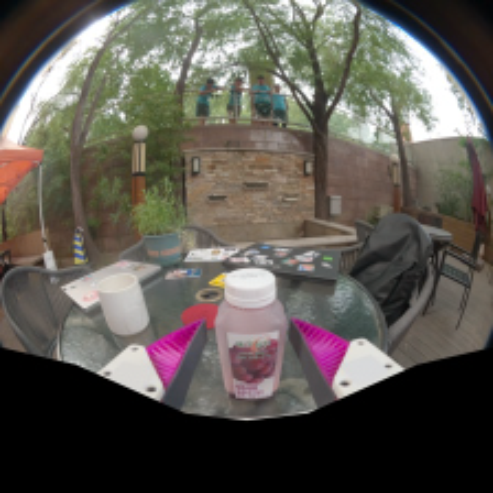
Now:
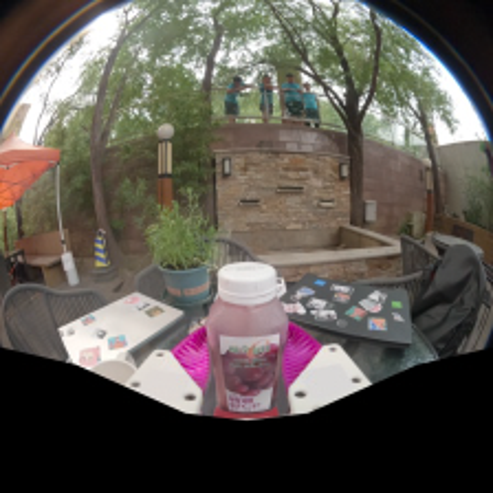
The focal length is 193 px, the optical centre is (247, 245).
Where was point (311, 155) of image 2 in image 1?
[276, 153]
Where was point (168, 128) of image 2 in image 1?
[143, 129]
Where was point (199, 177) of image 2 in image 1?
[170, 175]
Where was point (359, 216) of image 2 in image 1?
[324, 210]
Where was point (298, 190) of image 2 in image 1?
[263, 186]
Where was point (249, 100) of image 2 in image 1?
[221, 101]
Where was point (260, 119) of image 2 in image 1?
[228, 120]
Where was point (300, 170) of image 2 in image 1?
[265, 168]
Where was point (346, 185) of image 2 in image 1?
[310, 181]
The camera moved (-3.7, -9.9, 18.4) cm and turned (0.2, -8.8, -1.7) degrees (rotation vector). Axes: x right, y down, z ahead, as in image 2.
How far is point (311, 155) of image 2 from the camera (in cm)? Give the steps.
In image 1: (276, 153)
Lens distortion: too large to triangulate
Depth ~ 305.9 cm
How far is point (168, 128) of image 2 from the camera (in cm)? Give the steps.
In image 1: (143, 129)
Lens distortion: too large to triangulate
Depth ~ 198.6 cm
